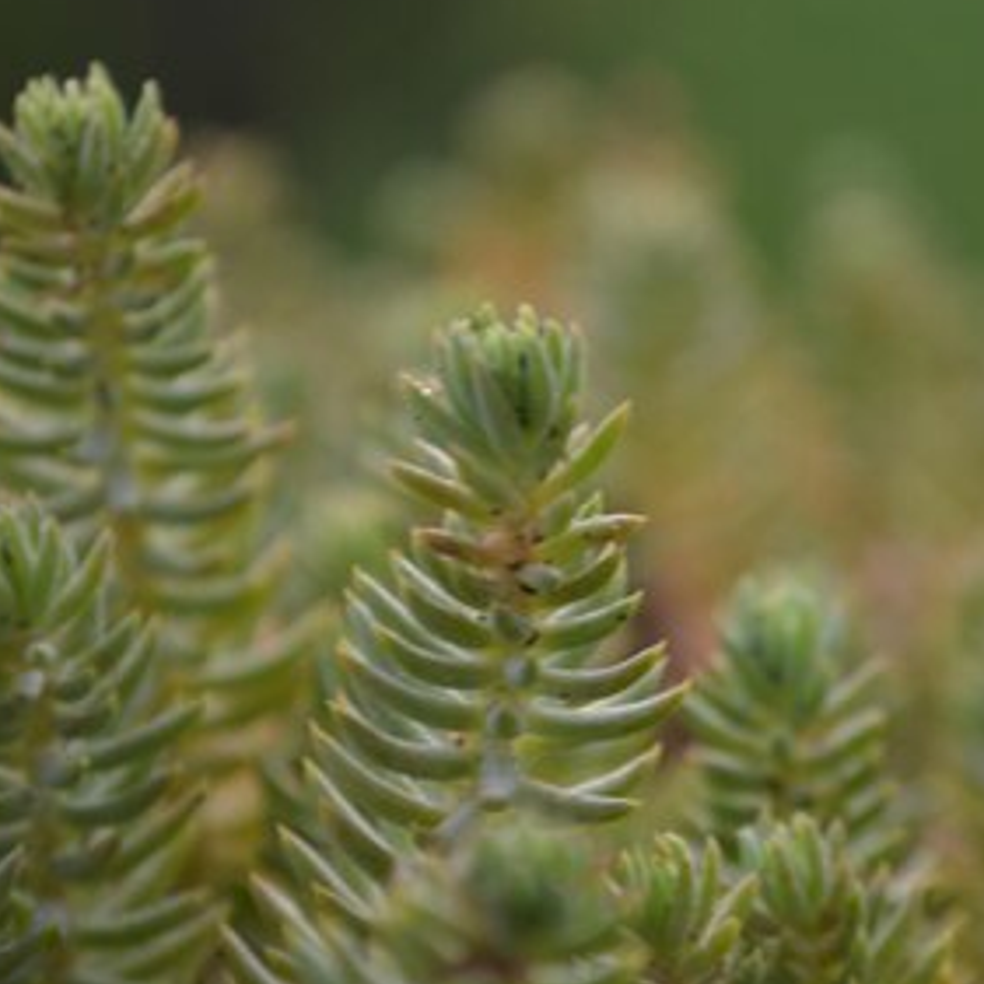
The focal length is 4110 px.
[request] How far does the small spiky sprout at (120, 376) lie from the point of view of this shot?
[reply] 26.7 centimeters
